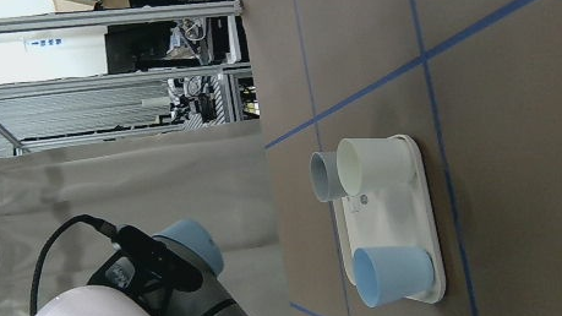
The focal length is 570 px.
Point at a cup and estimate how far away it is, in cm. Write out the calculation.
Position in the image: (391, 272)
Opposite edges: (355, 278), (434, 271)
Apparent size = sqrt((434 - 355)**2 + (278 - 271)**2) = 79 px
Real size ~ 10.1 cm
Depth = focal length * real size / apparent size = 570 * 10.1 / 79 = 72.9 cm
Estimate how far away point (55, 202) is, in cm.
193.8
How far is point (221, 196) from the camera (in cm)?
200.8
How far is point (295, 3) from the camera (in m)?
1.115
